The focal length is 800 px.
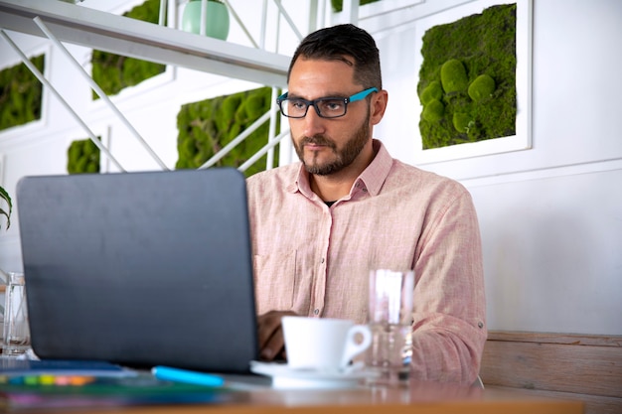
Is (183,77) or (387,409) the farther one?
(183,77)

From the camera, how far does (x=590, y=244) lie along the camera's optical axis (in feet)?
5.29

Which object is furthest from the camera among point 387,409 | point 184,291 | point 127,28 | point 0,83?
point 0,83

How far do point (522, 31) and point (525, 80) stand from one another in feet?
0.37

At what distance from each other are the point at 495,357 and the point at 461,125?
0.54m

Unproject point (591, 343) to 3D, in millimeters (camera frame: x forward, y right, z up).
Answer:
(1542, 539, -261)

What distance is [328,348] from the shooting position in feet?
2.56

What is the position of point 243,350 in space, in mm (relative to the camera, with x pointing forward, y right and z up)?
(810, -68, -145)

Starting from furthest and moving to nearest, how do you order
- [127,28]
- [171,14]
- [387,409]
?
1. [171,14]
2. [127,28]
3. [387,409]

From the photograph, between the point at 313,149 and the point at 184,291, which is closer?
the point at 184,291

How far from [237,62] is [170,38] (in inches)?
8.8

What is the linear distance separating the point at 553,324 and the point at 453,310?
1.22 ft

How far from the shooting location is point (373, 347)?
879 millimetres

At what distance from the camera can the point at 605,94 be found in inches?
62.9

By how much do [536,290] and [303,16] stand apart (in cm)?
115

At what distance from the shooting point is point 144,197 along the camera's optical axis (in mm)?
825

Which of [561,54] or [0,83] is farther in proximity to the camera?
[0,83]

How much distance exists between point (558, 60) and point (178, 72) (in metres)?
1.71

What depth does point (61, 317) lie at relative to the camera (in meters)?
0.92

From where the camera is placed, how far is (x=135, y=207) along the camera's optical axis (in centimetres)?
83

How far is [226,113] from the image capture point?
2768 millimetres

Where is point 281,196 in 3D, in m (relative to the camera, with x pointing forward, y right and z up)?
(1.77, -0.06, 0.02)

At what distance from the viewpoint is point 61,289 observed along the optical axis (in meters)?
0.92
